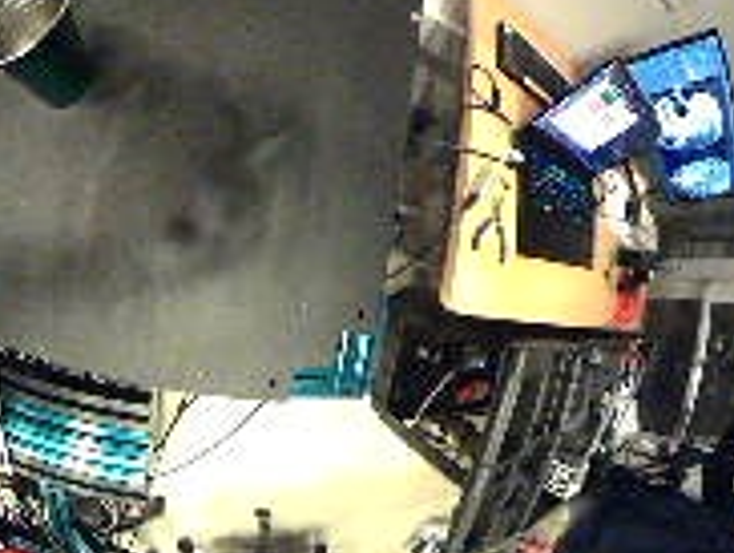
Q: Distance, the spot at (485, 207) to the spot at (566, 215) in cm? Leave out the unit.
A: 31.0
Q: Find the distance between the spot at (389, 46) and the camera. Report lengths in cm. Leave out the unit.
A: 39.9
Q: What's the z-distance of the spot at (316, 292) from the camera in cm? Leave out the unit.
A: 36.5
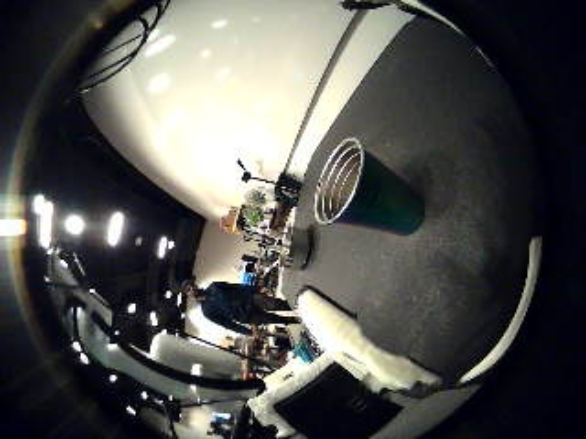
Q: Distance, the spot at (222, 333) to the cup at (379, 191) in cm? Leave out the unit.
A: 687.2
Q: Find the distance between the cup at (379, 191) and the camera. Report lengths in cm. Leave out the unit.
A: 10.8
Q: What's the z-distance of the spot at (226, 220) from the camera in cm? Leave out the unit.
A: 251.6
